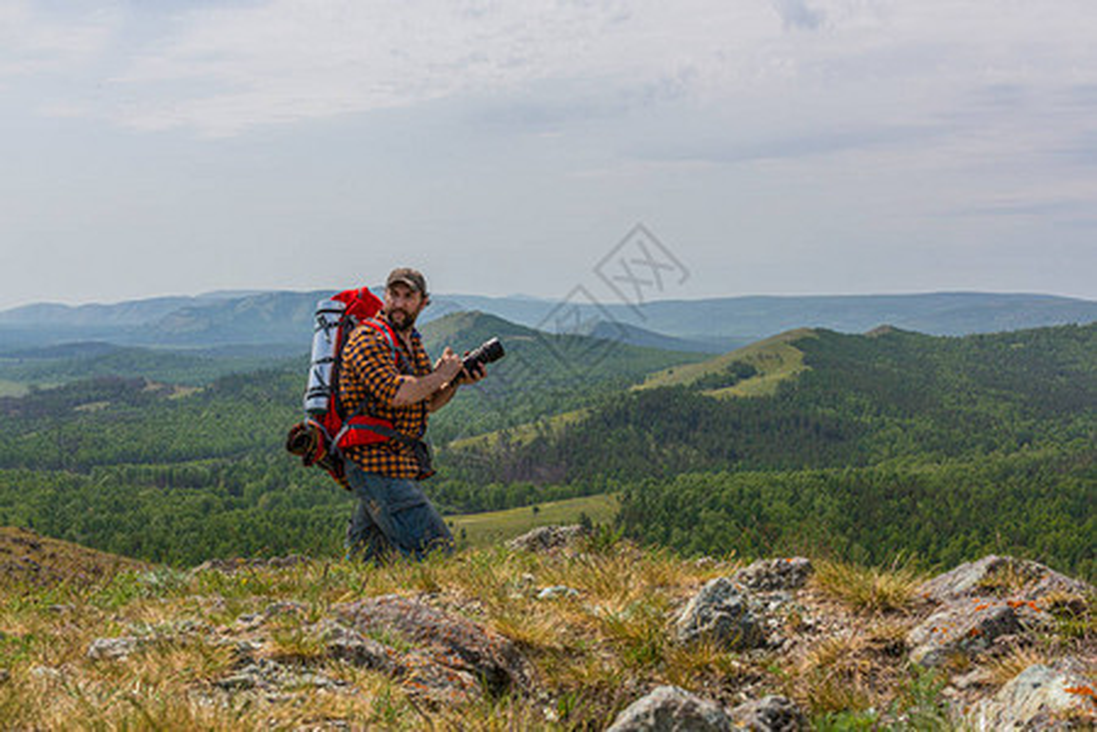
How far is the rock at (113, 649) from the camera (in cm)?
563.3
